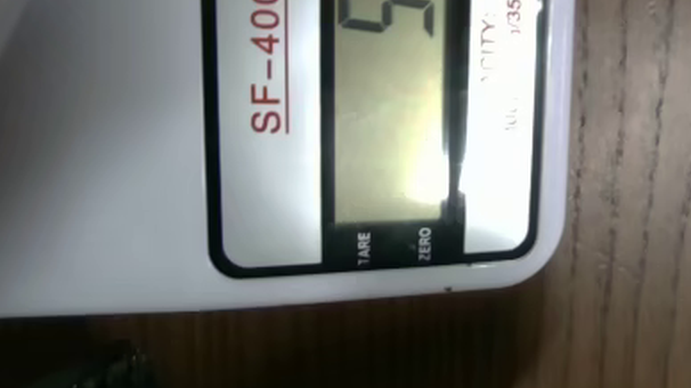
Is the camera closer to the point at column 383, row 223 than to the point at column 659, row 333?

yep

What's the z-distance of the point at column 218, row 282 from the camera, in cm?

About 9.5 centimetres from the camera.

How far is the point at column 45, row 280 from the point at column 659, row 333, in cm?

Roughly 12.0 centimetres.

distance camera the point at column 45, row 280
I need it in cm.

Somewhere near 9.4 centimetres.

Judging from the image, how far is the point at column 45, row 230 from the point at column 524, row 129, in cm?

Best guess: 7.7 centimetres.

